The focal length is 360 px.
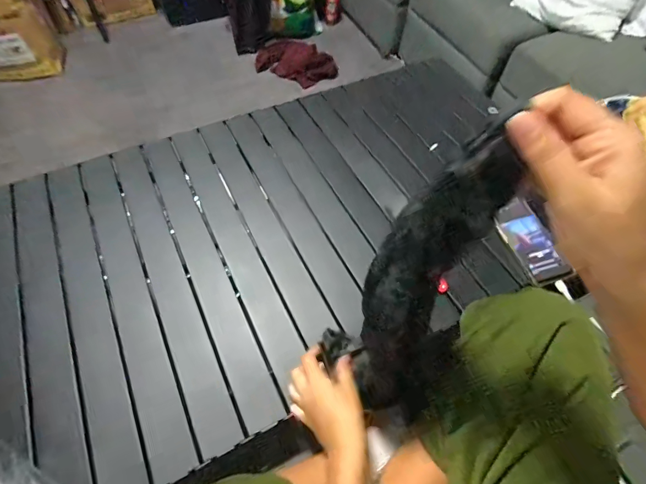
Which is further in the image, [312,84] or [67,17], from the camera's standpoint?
[67,17]

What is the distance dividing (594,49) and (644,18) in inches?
5.87

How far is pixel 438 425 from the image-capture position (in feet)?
1.358

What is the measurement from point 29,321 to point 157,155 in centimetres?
36.0

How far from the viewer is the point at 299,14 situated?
5.609 ft

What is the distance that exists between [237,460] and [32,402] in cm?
27.5

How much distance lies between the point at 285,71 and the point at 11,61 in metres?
1.167

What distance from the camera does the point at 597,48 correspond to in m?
1.098

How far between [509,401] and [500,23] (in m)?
1.308

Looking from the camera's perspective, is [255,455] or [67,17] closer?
[255,455]

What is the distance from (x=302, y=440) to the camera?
517mm

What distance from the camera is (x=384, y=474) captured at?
0.452 meters

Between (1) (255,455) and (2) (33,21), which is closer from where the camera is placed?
(1) (255,455)

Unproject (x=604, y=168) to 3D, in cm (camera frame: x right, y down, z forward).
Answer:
(14.8, -3.9, 18.9)

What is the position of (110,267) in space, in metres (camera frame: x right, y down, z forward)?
(-0.335, 0.040, 0.566)

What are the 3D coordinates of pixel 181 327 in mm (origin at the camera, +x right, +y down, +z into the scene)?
(-208, 125, 525)

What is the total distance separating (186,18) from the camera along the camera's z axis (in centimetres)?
177.4

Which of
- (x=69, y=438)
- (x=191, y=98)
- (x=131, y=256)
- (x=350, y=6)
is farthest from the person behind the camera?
(x=191, y=98)

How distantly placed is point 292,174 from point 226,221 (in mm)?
164

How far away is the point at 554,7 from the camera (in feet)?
3.657

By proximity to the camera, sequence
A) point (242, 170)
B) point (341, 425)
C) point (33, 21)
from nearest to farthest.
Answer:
point (341, 425)
point (242, 170)
point (33, 21)

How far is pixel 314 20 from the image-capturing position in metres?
1.753

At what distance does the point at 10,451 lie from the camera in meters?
0.411
